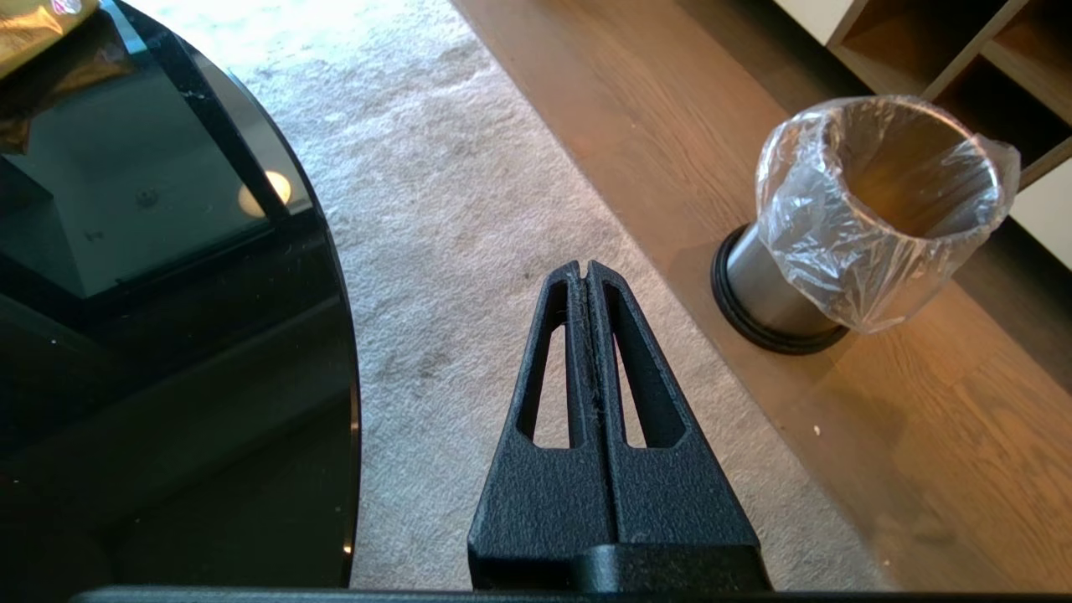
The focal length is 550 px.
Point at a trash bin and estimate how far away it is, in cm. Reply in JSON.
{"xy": [871, 217], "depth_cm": 54.7}
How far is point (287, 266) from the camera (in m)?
0.343
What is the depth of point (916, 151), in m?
0.641
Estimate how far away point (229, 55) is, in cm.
100.0
